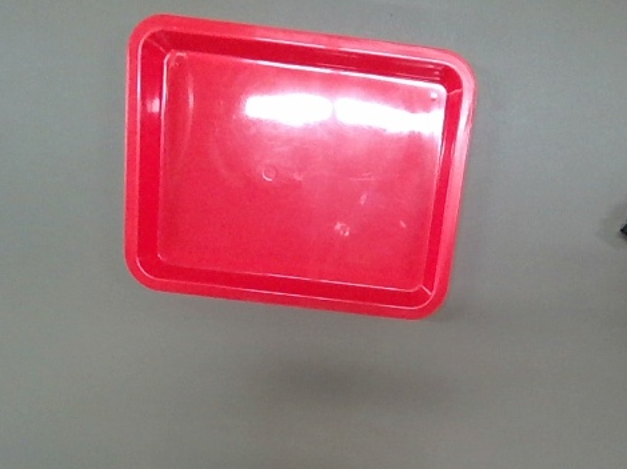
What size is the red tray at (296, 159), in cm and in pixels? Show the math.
Actual size ≈ 33.0 cm
Opposite edges: (126, 147), (460, 188)
Size in pixels = sqrt((460 - 126)^2 + (188 - 147)^2) = 337 px
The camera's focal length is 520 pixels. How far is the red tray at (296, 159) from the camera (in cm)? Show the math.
Depth = focal length * actual size / size in pixels = 520 * 33.0 / 337 = 50.9 cm
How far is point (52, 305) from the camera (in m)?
0.563
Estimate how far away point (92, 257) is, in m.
0.551
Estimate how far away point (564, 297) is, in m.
0.563
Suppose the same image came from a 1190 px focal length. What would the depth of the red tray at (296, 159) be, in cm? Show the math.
Depth = focal length * actual size / size in pixels = 1190 * 33.0 / 337 = 116.5 cm
